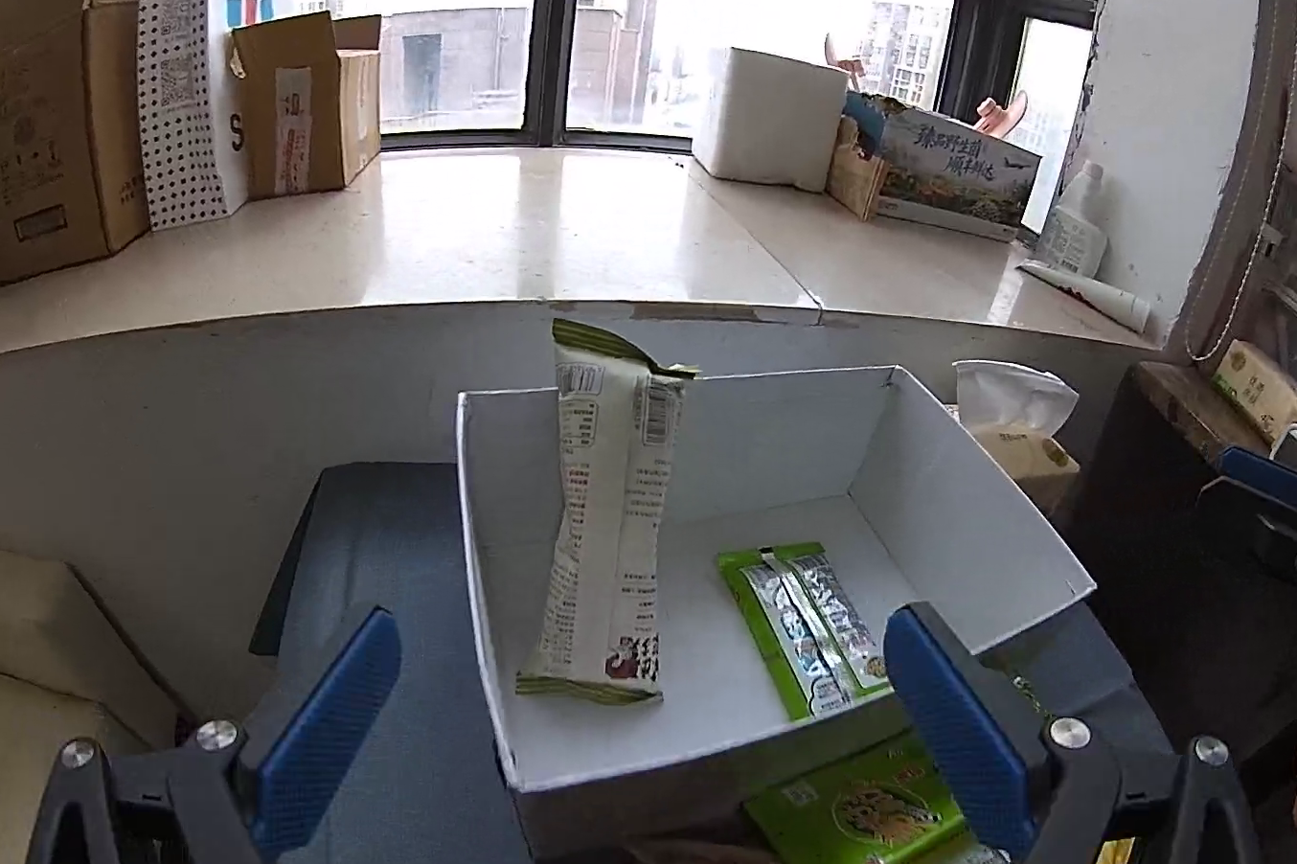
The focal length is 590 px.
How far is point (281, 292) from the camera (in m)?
0.350
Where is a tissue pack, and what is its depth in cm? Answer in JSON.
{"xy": [1012, 417], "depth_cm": 38.5}
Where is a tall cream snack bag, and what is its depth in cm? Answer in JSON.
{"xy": [605, 532], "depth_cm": 27.0}
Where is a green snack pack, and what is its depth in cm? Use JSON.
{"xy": [802, 627], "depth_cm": 32.1}
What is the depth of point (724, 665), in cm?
31.5
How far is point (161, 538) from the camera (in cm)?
40.9
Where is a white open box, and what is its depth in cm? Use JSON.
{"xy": [974, 484], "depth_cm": 31.5}
